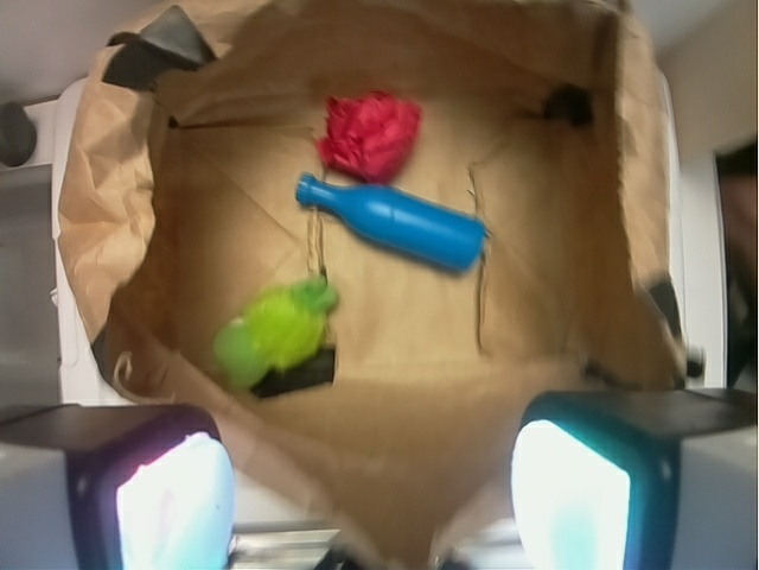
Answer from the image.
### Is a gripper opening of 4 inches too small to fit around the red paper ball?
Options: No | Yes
No

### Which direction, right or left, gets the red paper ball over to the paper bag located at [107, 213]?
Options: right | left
left

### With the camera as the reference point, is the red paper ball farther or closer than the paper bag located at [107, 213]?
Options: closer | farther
farther

